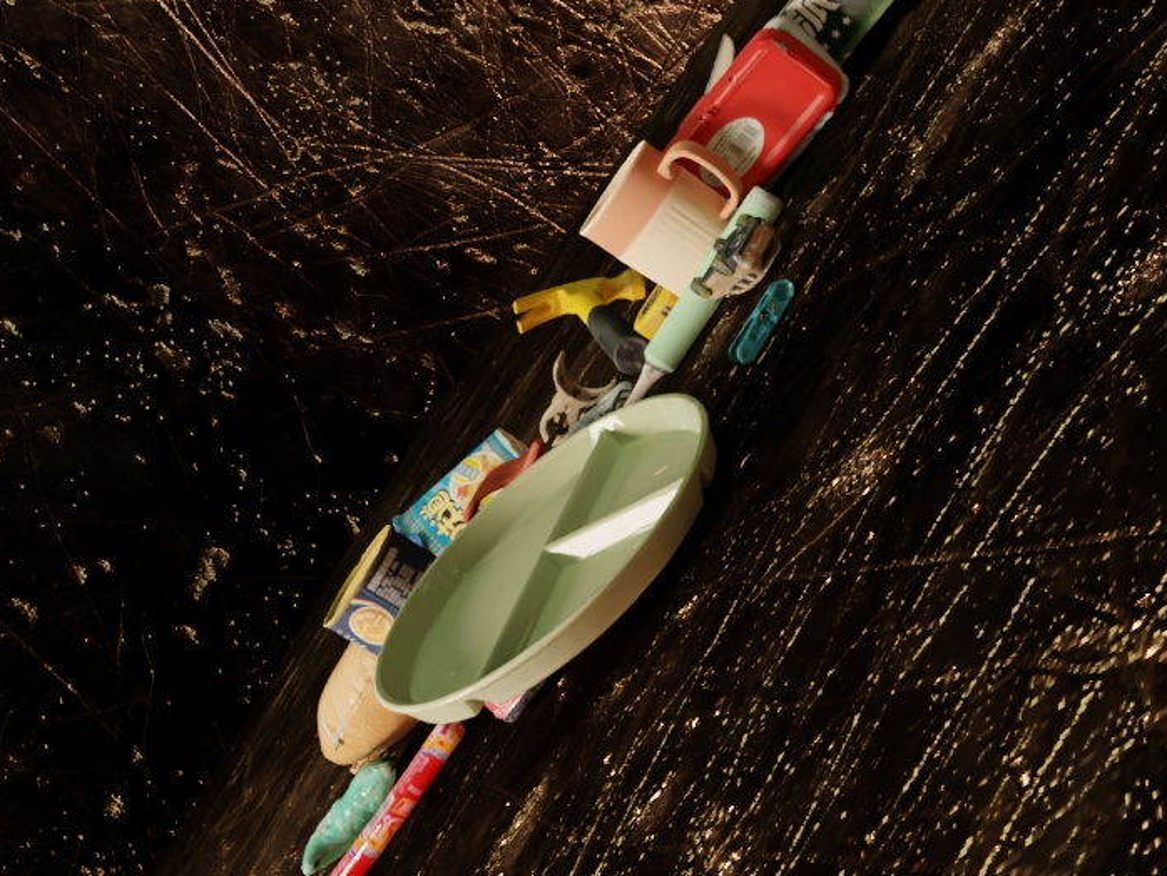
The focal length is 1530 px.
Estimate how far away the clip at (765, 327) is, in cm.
87.8
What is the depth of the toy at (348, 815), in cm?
108.1
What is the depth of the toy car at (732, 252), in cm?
101.1
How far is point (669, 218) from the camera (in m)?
1.08
